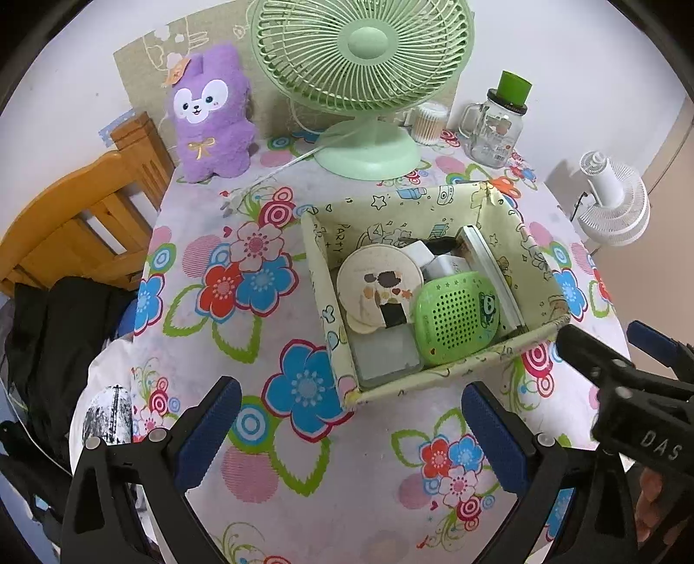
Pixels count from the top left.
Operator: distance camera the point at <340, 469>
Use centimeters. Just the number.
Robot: 21
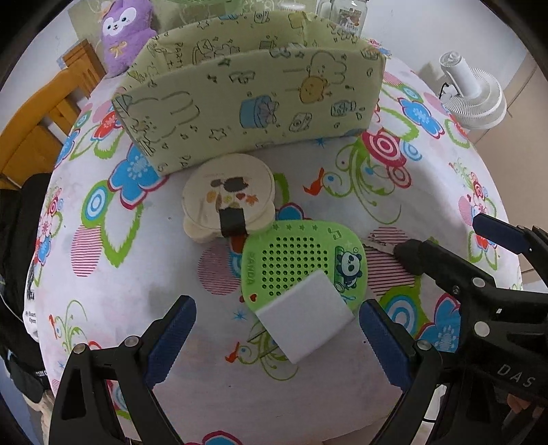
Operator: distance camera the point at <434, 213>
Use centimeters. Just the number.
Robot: 17
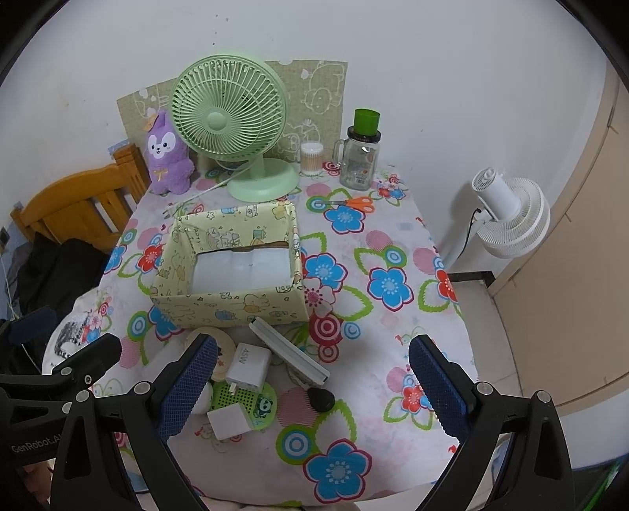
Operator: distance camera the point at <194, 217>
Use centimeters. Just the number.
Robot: 34
